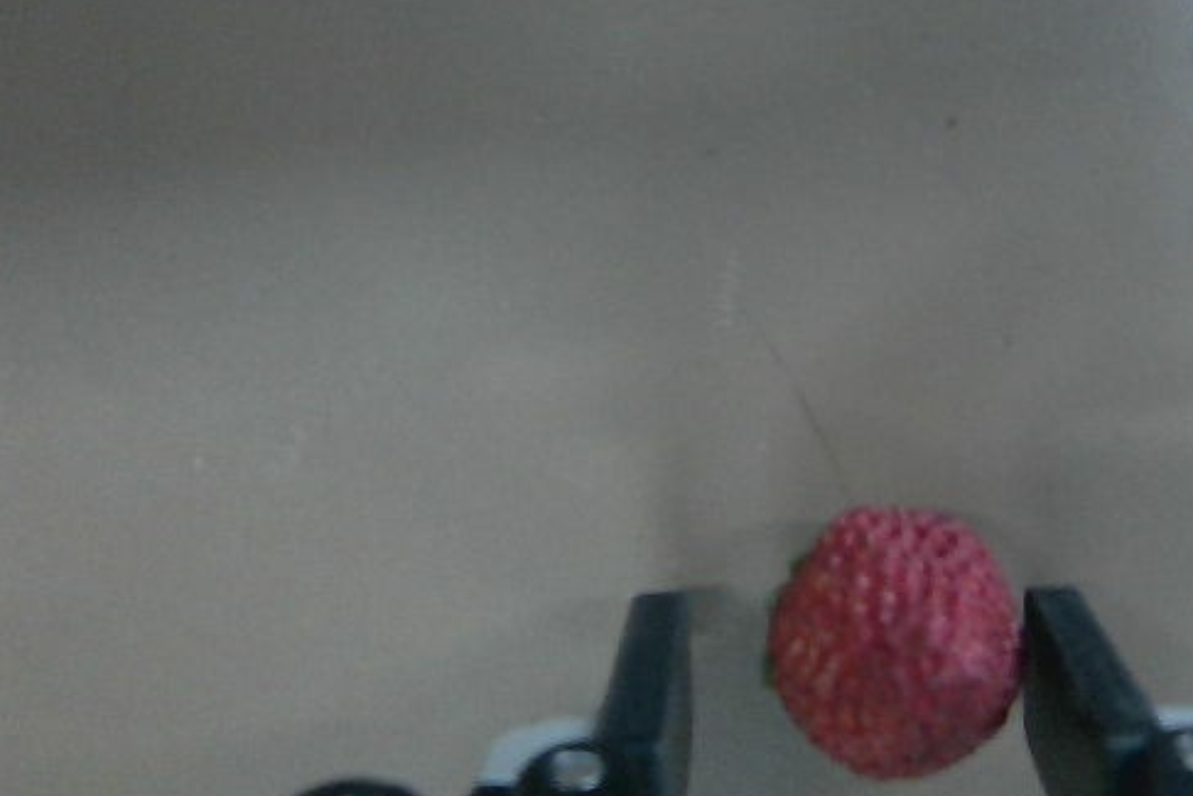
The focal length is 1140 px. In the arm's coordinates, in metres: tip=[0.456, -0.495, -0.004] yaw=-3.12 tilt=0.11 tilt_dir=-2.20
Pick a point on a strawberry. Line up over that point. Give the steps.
Strawberry: at (894, 642)
Going straight down, the gripper lands at: (856, 657)
Gap right in the image ≈ 0.000 m
Gap up in the image ≈ 0.014 m
Image right, in the arm's axes = (cos(yaw), sin(yaw)) = (cos(-3.12), sin(-3.12)) = (-1.000, -0.022)
Image up, in the arm's axes = (-sin(yaw), cos(yaw)) = (0.022, -1.000)
Move = gap right · image right + gap up · image up = 0.000 · (-1.000, -0.022) + 0.014 · (0.022, -1.000) = (0.000, -0.014) m
Target = tip + move = (0.456, -0.495) + (0.000, -0.014) = (0.456, -0.509) m
Length of the move = √(0.000² + (-0.014)²) = 0.014 m
Lined up before moving (within 0.02 m)? 0.014 < 0.02, so yes
